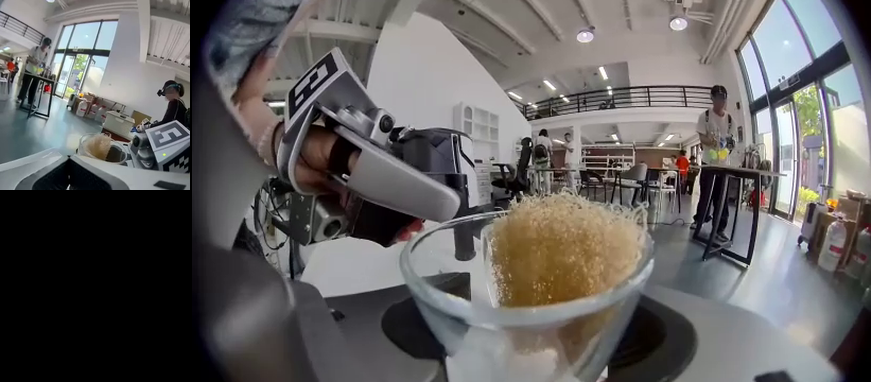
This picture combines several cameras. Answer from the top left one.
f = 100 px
1. Give me the depth of pixel 67,84. Roughly is fine. Write numbers in words.
four hundred seventy-six centimetres
2. I'd like the distance from the camera to pixel 48,27. Roughly is fine. Write numbers in words.
five hundred fifty-two centimetres
3. What's the distance from my viewpoint to pixel 2,135? Roughly is fine. Write numbers in words.
sixty-nine centimetres
4. Tell me the distance between the camera and pixel 120,68. Roughly is fine. Write numbers in words.
three hundred sixty-nine centimetres
5. Estimate the distance from the camera to pixel 41,30. Roughly is fine. Write numbers in words.
five hundred twenty-one centimetres
6. Give me the depth of pixel 49,89. Roughly is fine. Write numbers in words.
four hundred seventy-three centimetres
